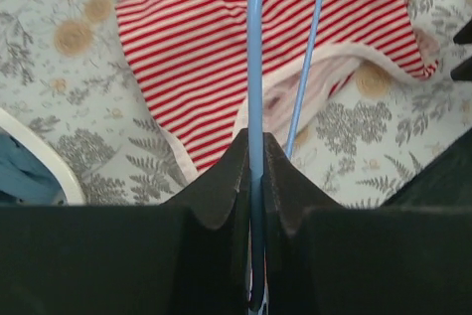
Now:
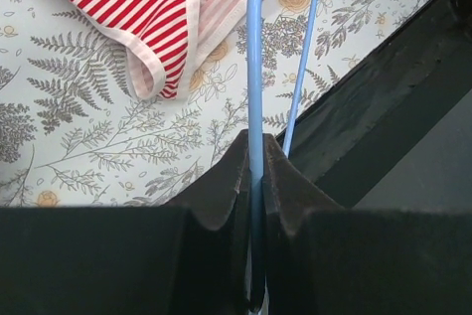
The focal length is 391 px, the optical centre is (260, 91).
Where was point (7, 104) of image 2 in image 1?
[107, 179]
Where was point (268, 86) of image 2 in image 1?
[348, 172]
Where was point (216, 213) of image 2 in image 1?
on the gripper
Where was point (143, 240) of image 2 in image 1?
on the gripper
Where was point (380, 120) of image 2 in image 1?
hidden
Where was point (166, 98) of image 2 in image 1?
hidden
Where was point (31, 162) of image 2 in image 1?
hidden
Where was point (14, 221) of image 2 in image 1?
on the gripper
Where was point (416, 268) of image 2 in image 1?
on the gripper
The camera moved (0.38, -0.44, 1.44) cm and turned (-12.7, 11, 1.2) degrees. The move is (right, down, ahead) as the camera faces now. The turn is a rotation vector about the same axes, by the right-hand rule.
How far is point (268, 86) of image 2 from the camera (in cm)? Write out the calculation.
Match in image 1: (348, 172)
Lens distortion: small
With the camera's turn undone = (348, 172) rotated by (12.7, -11, -1.2) degrees = (271, 82)
Parallax in y = 82 - 86 = -4 px, too small to triangulate
Depth ~ 41.7 cm
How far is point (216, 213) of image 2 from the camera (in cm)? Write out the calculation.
Match in image 1: it moves with the camera, so can't triangulate
Depth ~ 7.2 cm
